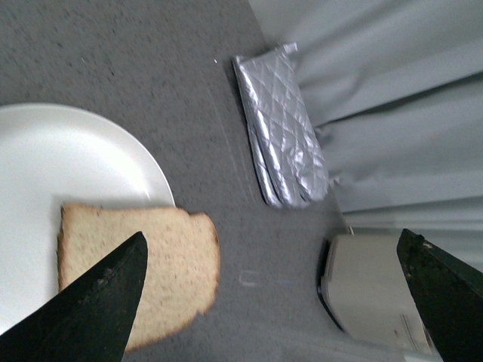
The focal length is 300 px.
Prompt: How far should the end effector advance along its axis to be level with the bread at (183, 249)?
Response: 12.2 centimeters from the fingertips.

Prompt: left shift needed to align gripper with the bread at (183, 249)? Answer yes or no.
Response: yes

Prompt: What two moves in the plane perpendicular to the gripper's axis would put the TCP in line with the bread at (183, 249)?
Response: It's 6.1 centimeters to the left and 11.4 centimeters down.

